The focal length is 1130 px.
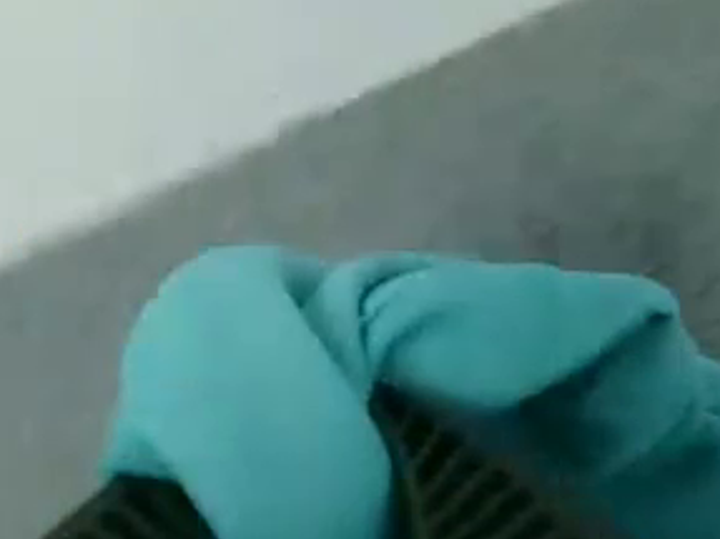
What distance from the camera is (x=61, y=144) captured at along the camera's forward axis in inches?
18.56

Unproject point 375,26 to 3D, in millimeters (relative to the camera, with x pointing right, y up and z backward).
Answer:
(6, 101, -467)

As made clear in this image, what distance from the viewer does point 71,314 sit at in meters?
0.424

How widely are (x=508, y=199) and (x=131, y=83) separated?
0.533ft

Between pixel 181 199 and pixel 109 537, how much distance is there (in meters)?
0.346

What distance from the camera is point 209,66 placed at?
0.461 m

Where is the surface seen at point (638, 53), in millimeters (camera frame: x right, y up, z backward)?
(105, 81, -420)

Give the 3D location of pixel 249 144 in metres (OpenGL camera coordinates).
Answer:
(-0.043, 0.049, -0.444)

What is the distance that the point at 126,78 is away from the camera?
458 millimetres

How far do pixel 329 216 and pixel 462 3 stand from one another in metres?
0.119

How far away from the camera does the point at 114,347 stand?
1.359ft

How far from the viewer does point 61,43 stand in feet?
1.430

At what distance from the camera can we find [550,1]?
441 mm

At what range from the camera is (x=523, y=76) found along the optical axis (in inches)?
17.05

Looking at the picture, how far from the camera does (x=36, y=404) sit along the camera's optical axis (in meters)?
0.411

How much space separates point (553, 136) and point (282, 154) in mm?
105

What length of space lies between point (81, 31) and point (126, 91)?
0.116 feet

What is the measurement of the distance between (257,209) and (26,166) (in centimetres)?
11.0
